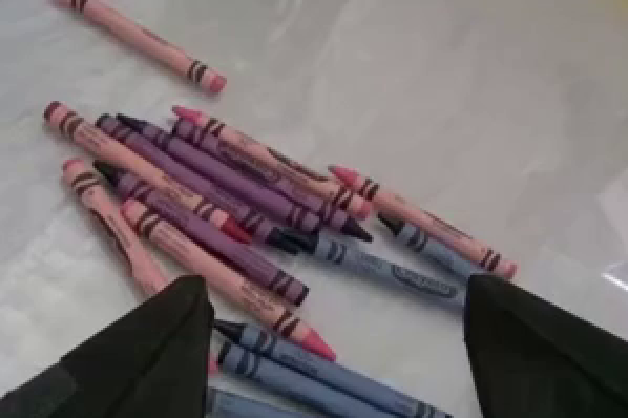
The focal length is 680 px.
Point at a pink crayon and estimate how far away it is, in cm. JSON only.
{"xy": [139, 38], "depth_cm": 29.5}
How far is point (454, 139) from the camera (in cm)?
34.2
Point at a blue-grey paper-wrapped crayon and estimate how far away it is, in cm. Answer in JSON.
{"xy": [248, 335], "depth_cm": 22.1}
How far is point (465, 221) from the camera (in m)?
0.308
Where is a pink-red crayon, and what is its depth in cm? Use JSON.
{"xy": [103, 145], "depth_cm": 24.9}
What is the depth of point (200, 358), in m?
0.095
